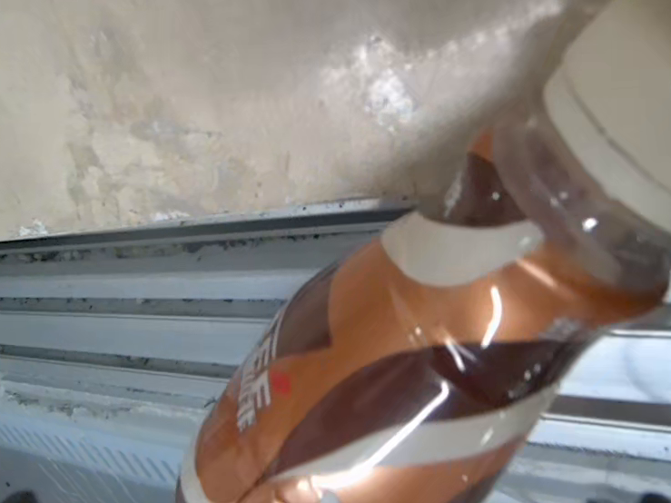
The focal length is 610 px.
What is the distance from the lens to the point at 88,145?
0.613ft

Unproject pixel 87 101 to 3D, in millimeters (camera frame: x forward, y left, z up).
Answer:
(173, 71, 41)

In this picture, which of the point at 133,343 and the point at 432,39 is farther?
the point at 133,343

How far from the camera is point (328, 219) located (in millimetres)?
163

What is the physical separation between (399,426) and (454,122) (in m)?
0.06

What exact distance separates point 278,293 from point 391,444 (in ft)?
0.32

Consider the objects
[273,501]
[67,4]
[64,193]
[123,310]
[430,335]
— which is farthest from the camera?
[123,310]

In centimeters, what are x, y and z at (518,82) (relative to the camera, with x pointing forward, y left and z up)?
(11.3, -3.5, 3.0)

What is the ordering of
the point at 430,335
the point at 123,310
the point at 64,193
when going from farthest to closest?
the point at 123,310 > the point at 64,193 > the point at 430,335

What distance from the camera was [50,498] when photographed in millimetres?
447

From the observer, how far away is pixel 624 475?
0.559 feet

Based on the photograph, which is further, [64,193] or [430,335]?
[64,193]

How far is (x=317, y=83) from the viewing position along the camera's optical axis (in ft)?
0.44

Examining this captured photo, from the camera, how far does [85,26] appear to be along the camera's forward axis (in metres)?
0.15

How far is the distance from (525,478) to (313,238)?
3.65 inches

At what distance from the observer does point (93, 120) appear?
17.8 cm

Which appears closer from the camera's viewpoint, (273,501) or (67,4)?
(273,501)

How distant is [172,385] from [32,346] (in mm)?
94

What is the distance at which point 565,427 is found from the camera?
171 millimetres

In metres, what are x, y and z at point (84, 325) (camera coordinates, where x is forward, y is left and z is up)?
(0.273, 0.108, -0.028)

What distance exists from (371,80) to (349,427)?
6.4cm

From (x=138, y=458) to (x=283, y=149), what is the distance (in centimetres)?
22.9

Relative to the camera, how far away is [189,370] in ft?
0.84
